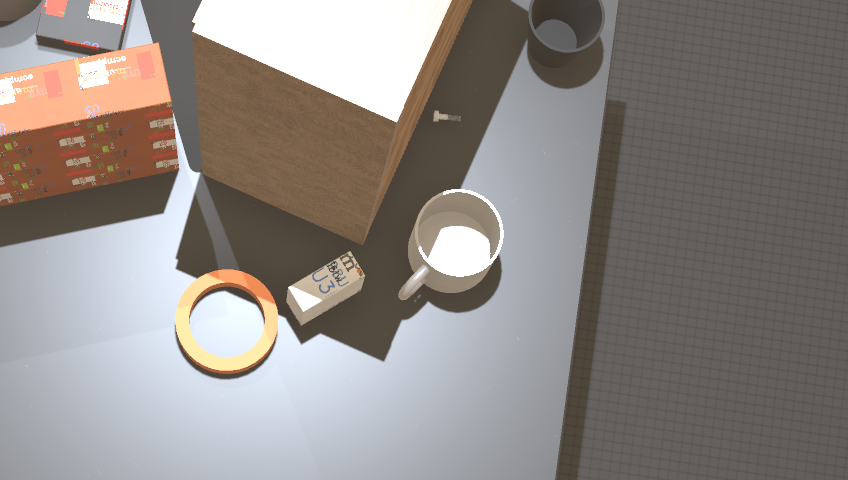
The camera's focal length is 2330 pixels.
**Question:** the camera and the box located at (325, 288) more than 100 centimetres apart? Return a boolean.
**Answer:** true

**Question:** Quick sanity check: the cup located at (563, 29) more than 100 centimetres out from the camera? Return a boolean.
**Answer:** true

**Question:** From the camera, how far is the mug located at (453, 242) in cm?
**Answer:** 238 centimetres

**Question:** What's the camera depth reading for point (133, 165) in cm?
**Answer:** 232 centimetres

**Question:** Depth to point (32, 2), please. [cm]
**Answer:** 238 centimetres

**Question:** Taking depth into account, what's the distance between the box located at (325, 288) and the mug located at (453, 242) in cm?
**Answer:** 17 centimetres

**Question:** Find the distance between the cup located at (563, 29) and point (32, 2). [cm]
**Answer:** 55 centimetres

